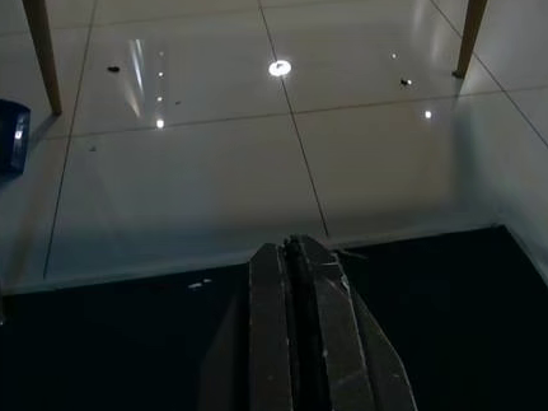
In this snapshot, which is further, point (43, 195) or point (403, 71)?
point (403, 71)

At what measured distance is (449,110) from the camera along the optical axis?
4.260 ft

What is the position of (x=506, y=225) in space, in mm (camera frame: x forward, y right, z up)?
(1051, 461, -40)

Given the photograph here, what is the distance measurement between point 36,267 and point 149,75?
0.644 metres

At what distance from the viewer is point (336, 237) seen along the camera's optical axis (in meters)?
1.033

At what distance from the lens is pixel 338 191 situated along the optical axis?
1117 millimetres

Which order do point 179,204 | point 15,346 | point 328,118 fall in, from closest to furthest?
point 15,346
point 179,204
point 328,118

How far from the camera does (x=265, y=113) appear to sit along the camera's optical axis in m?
1.294

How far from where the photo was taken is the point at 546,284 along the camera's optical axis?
0.962 m

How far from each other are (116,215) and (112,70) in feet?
1.782

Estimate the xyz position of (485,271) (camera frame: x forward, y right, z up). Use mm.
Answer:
(977, 388, -121)

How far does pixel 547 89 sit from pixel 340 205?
2.240 ft

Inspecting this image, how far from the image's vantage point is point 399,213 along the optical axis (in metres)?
1.077

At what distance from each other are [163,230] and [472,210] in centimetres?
62.7

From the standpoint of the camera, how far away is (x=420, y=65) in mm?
1428

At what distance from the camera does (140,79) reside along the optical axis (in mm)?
1393

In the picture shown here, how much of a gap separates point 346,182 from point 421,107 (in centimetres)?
33.1

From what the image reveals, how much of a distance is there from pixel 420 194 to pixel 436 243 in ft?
0.435

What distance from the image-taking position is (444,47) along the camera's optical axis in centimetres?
148.6

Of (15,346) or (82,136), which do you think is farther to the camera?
(82,136)

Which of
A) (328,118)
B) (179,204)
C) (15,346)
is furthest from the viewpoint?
(328,118)

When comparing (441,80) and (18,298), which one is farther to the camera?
(441,80)

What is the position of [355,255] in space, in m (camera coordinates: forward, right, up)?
(1.002, 0.155, -0.094)
